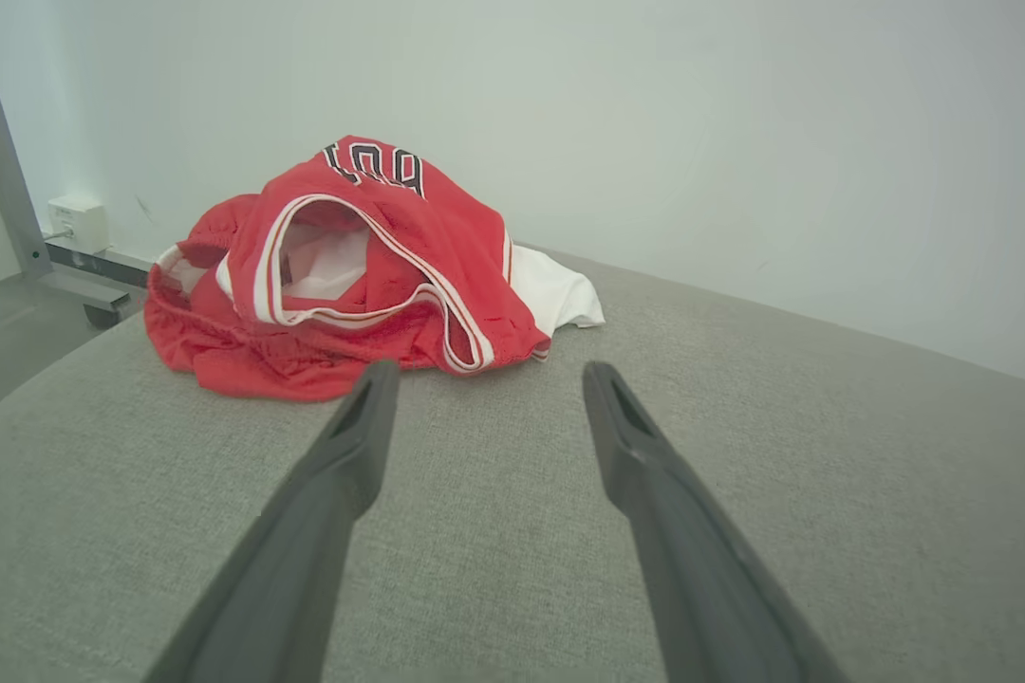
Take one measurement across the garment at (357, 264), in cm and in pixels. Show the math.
Real size ≈ 24.9 cm
Edge pixels: (148, 300), (509, 238)
Size in pixels = sqrt((509 - 148)^2 + (300 - 238)^2) = 366 px
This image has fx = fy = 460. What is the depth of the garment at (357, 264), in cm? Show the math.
Depth = focal length * real size / size in pixels = 460 * 24.9 / 366 = 31.3 cm
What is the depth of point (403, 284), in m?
0.290
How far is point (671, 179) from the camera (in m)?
0.650
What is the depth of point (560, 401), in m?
0.291
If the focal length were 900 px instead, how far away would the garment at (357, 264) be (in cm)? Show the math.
Depth = focal length * real size / size in pixels = 900 * 24.9 / 366 = 61.2 cm
